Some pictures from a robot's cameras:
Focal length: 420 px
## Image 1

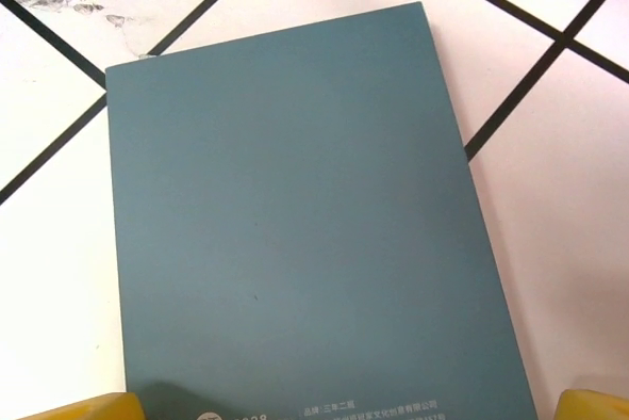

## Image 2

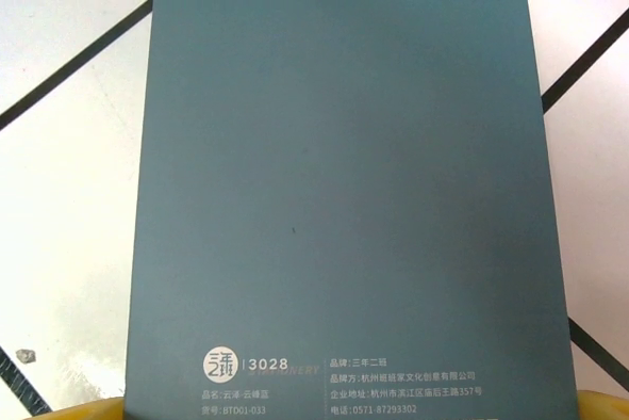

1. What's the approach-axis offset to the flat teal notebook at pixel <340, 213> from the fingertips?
approx. 0.023m
